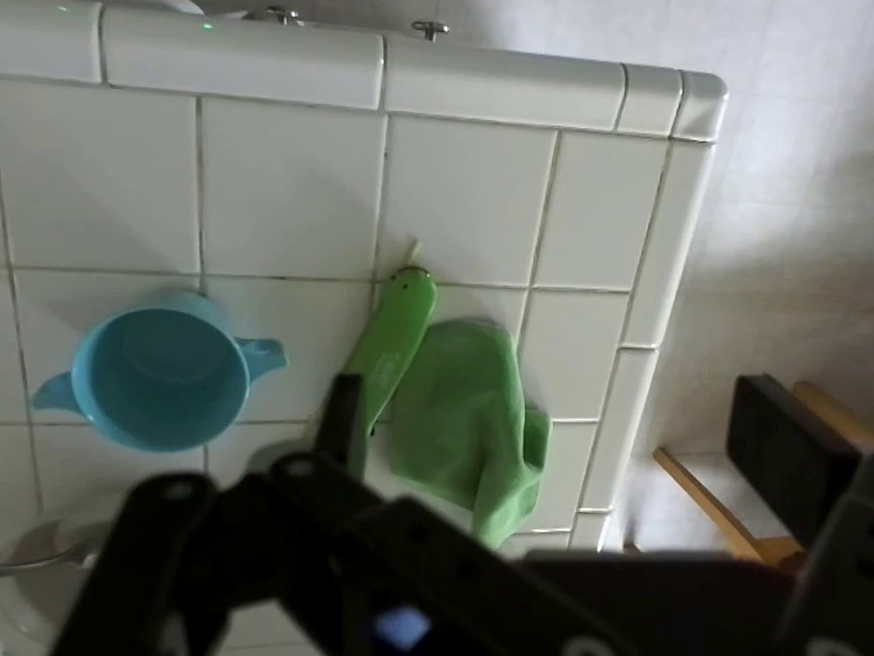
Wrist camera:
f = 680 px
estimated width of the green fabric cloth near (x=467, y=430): 11.8 centimeters
